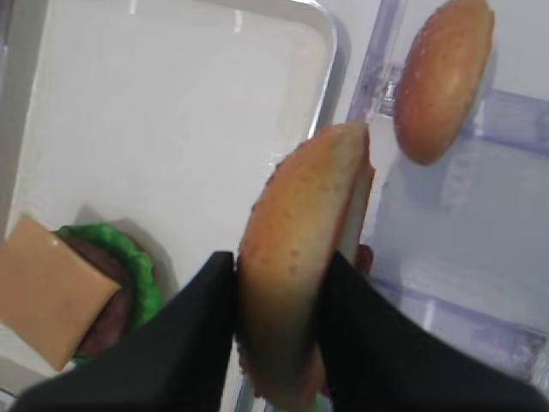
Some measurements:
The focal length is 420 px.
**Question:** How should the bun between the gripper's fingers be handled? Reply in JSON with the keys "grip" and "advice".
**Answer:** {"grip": "gentle", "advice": "Hold it by its sides and avoid squeezing hard, so it isn't crushed or dropped."}

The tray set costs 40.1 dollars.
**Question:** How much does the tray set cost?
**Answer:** The tray set costs 40.1 dollars.

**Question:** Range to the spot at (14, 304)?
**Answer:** 12.3 in

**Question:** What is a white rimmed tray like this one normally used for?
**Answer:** Holding or carrying items

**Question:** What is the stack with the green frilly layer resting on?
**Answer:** It is resting on a white tray with a raised rim.

